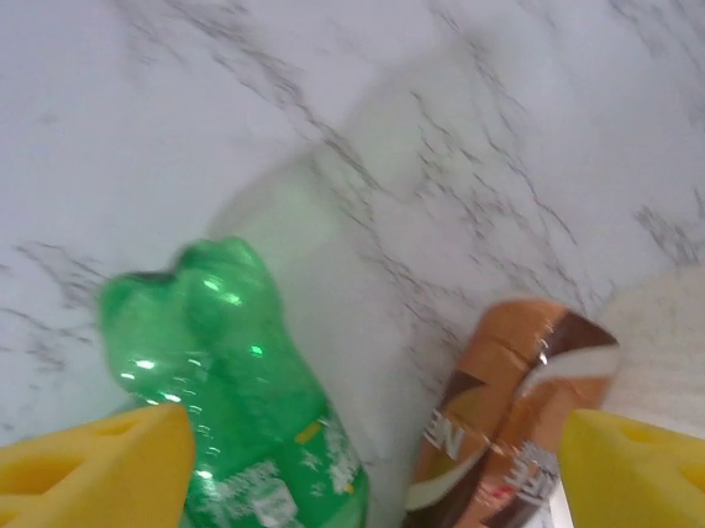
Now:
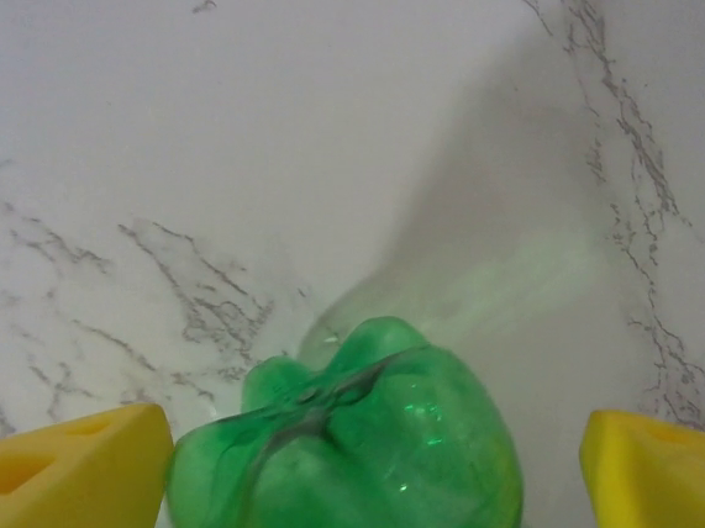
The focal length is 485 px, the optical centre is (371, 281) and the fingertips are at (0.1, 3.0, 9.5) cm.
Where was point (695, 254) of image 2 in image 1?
[400, 211]
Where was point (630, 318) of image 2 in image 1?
[365, 256]
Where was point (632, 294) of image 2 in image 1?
[362, 241]
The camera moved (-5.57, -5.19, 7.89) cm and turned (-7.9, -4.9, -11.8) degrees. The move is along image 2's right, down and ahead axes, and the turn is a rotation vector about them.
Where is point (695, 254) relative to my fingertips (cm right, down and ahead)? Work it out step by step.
Same point in image 1: (400, 211)
Lens distortion: small
Corrected for the turn = (400, 211) rotated by (7.9, 4.9, 11.8) degrees = (465, 152)
Disparity in x = 465 - 695 = -230 px
Pixels from centre = 465 - 371 = 94 px
Depth = (focal length * move right - pixels from centre * move ahead) / disparity = (485 * (-5.57) - 94 * 7.89) / (-230) = (-2701.45 - 741.66) / (-230) = -3443.11 / (-230) = 15.0 cm
Right of the camera: about 10.2 cm
Down from the camera: about -0.8 cm
From the fingertips = (right, down, depth) - fingertips = (10.2, -0.8, 15.0) - (0.1, 3.0, 9.5) = (10.1, -3.8, 5.5) cm
Between the fingers? no
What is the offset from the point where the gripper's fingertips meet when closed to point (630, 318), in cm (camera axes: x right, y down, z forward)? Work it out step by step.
Same point in image 1: (365, 256)
Lens distortion: small
Corrected for the turn = (365, 256) rotated by (7.9, 4.9, 11.8) degrees = (419, 192)
Disparity in x = 419 - 630 = -211 px
Pixels from centre = 419 - 371 = 48 px
Depth = (focal length * move right - pixels from centre * move ahead) / disparity = (485 * (-5.57) - 48 * 7.89) / (-211) = (-2701.45 - 378.72) / (-211) = -3080.17 / (-211) = 14.6 cm
Right of the camera = (x - centre x) * depth / focal length = (630 - 371) * 14.6 / 485 = 7.8 cm
Down from the camera = (y - centre y) * depth / focal length = (318 - 281) * 14.6 / 485 = 1.1 cm
From the fingertips = (right, down, depth) - fingertips = (7.8, 1.1, 14.6) - (0.1, 3.0, 9.5) = (7.7, -1.9, 5.1) cm
Between the fingers? no
